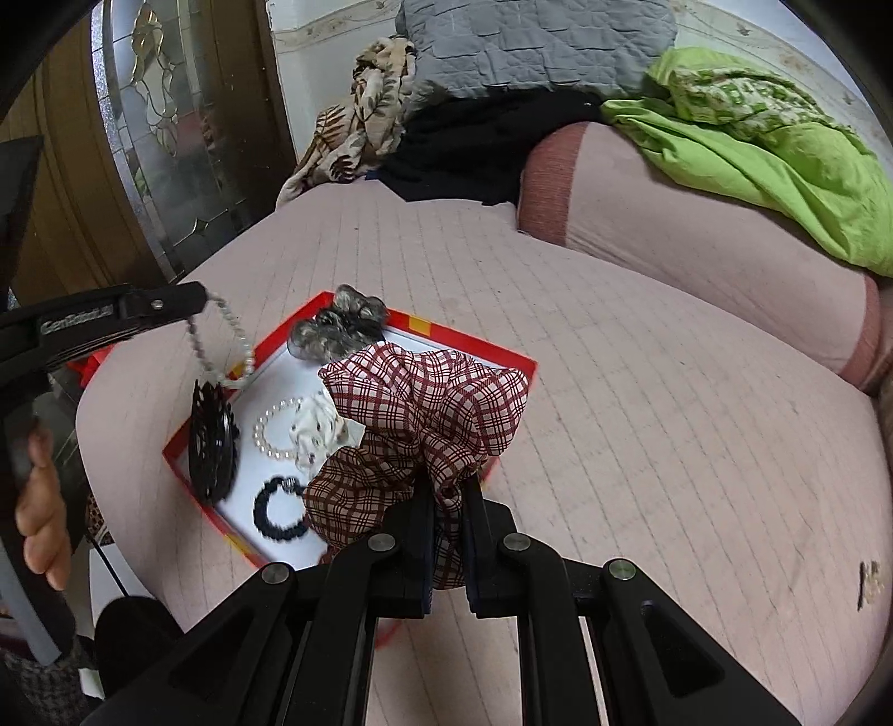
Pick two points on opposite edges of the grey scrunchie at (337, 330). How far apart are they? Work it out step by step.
Physical span ≈ 9.3 cm
Edges: (305, 360), (378, 298)
Apparent span = √((378 − 305)² + (360 − 298)²) = 96 px
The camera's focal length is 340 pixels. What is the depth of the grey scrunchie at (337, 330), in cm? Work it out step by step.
Depth = focal length × physical span / apparent span = 340 × 9.3 / 96 = 32.9 cm
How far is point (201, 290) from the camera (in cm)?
15.3
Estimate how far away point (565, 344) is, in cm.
35.2
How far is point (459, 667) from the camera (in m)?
0.17
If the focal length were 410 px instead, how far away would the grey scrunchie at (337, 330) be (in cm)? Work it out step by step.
Depth = focal length × physical span / apparent span = 410 × 9.3 / 96 = 39.7 cm
